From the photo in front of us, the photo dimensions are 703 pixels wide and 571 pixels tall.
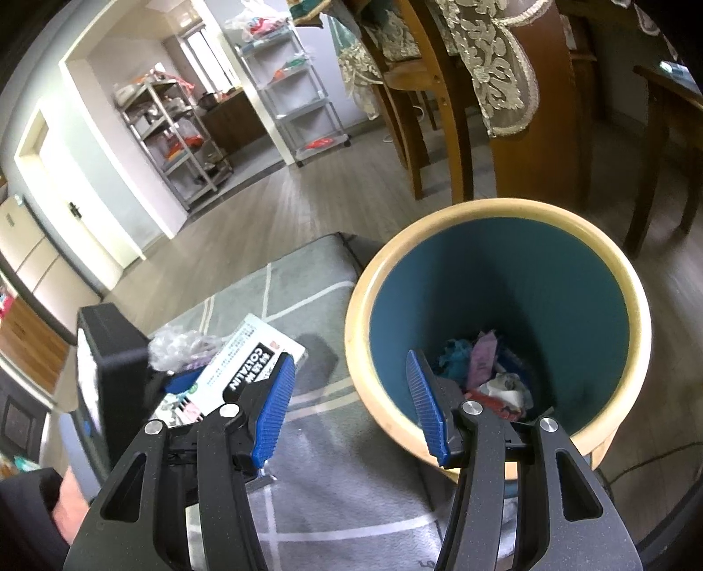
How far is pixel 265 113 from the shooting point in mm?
1323

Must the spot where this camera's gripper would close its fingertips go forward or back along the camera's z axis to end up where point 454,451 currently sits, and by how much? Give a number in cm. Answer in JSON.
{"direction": "back", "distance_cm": 6.6}

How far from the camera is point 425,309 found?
1.042 feet

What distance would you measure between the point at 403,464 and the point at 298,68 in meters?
1.586

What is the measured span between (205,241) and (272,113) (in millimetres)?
847

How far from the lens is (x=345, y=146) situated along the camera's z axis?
1.394 metres

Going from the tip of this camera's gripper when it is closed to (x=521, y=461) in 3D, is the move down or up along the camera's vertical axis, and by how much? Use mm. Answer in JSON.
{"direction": "down", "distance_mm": 17}

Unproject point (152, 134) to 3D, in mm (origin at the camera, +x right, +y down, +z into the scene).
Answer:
(-1740, -1350, 1569)

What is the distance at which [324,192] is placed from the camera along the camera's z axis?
106.6 cm

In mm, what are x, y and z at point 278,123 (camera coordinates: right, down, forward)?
(-409, -917, 1248)

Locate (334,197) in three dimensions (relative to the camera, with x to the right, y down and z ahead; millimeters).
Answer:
(-69, -353, 990)

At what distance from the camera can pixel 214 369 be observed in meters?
0.216

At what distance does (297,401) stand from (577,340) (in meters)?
0.305

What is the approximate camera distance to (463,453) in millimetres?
63

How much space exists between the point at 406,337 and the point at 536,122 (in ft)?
0.946

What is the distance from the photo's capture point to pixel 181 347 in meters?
0.308

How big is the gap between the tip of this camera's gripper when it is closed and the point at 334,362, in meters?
0.114

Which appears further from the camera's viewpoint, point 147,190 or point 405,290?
point 147,190

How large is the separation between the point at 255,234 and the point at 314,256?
0.809 metres

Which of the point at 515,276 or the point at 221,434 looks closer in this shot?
the point at 221,434

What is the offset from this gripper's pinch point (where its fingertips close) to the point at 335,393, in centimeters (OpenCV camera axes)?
(-1.6, 5.1, 8.8)

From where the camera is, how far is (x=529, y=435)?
0.064 m

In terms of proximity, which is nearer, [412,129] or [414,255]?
[414,255]

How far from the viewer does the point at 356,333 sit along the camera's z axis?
0.689ft

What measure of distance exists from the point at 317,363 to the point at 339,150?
1.418 meters

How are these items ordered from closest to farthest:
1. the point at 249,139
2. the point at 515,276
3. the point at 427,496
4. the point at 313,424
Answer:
the point at 427,496, the point at 313,424, the point at 515,276, the point at 249,139

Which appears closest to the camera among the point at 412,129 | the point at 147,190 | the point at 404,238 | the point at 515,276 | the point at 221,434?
the point at 221,434
